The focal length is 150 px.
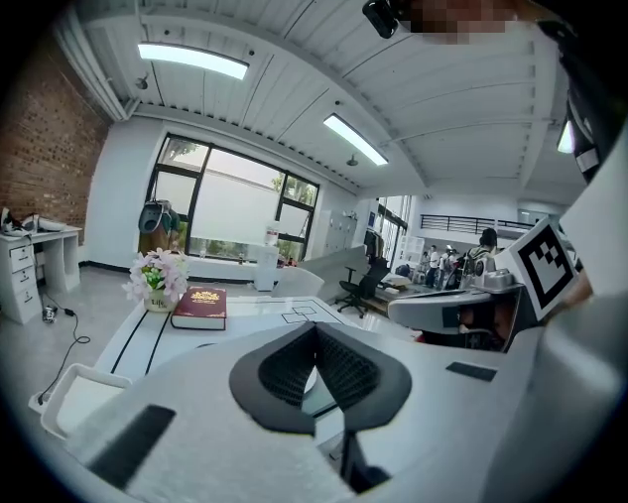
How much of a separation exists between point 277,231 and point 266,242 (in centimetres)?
28.7

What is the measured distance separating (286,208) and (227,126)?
82.12 inches

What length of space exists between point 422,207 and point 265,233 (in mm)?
5321

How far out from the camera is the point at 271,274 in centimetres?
273.4

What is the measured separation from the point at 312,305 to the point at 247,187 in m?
2.957

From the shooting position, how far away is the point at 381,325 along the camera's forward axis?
7.295 feet

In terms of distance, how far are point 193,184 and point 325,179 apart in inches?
114.93

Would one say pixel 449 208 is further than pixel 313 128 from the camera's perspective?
Yes

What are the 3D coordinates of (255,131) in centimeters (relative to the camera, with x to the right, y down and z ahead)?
(-110.6, -226.7, 225.6)

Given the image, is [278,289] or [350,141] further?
[350,141]

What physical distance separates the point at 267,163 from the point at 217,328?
3413mm

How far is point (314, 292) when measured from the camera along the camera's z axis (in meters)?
0.998

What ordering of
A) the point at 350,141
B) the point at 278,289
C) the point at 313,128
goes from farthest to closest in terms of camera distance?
the point at 313,128, the point at 350,141, the point at 278,289

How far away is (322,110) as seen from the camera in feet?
5.255

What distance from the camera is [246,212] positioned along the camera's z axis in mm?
2898

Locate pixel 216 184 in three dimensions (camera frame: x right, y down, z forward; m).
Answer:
(-1.890, -1.307, 2.457)

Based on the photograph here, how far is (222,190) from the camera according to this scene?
8.364 feet

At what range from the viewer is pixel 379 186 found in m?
3.599

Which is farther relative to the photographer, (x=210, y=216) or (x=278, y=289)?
(x=210, y=216)

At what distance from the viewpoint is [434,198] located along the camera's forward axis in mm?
4246

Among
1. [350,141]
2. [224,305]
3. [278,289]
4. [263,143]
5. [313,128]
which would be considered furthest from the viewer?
[263,143]

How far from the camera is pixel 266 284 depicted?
107.23 inches

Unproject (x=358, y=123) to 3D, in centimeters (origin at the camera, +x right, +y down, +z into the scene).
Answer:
(63.9, -182.4, 169.0)
